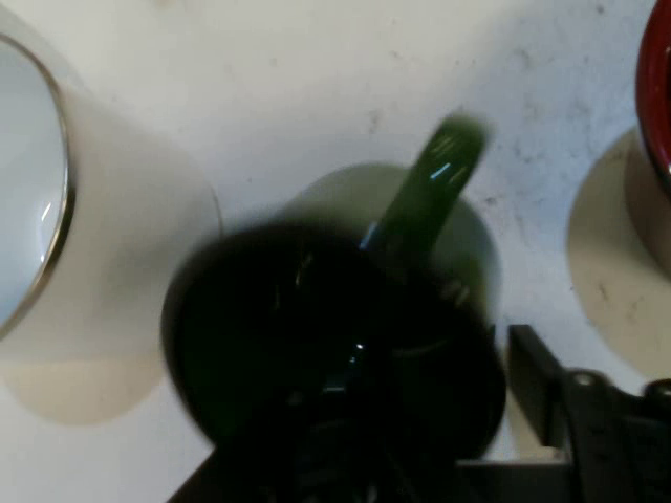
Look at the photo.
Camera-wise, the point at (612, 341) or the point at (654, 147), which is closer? the point at (654, 147)
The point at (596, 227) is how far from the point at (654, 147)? 0.086 metres
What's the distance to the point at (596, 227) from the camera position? 0.221 metres
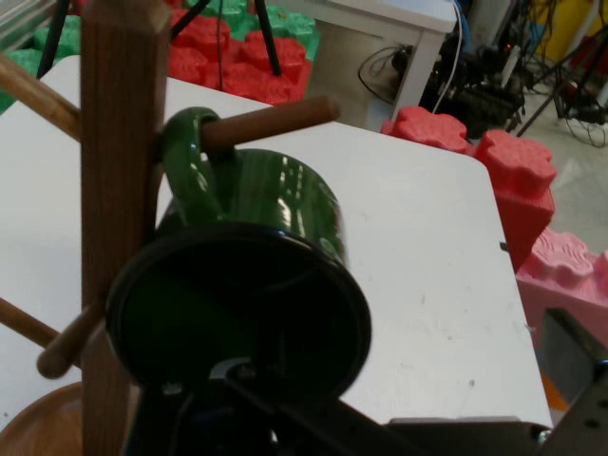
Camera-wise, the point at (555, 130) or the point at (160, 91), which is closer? the point at (160, 91)
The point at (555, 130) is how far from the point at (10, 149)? 2.230 metres
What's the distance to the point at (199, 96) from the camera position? 0.791 metres
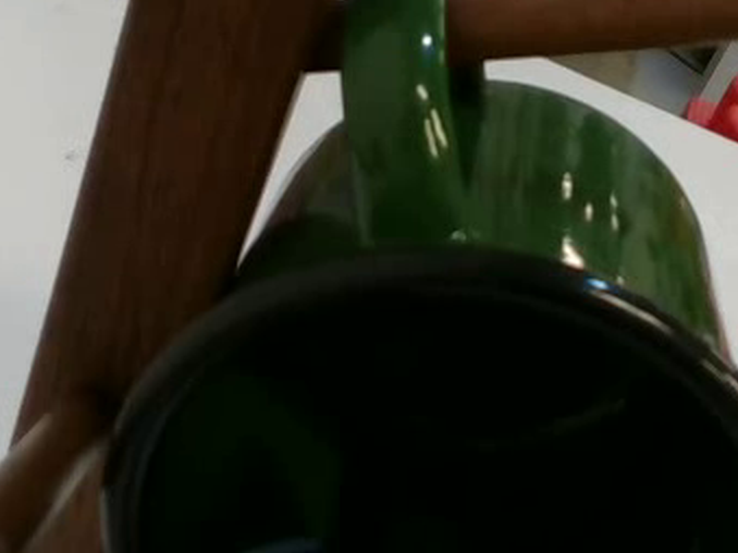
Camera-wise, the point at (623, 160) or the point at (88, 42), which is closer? the point at (623, 160)
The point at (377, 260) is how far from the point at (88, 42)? 0.529 metres
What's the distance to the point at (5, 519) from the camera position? 0.154 metres
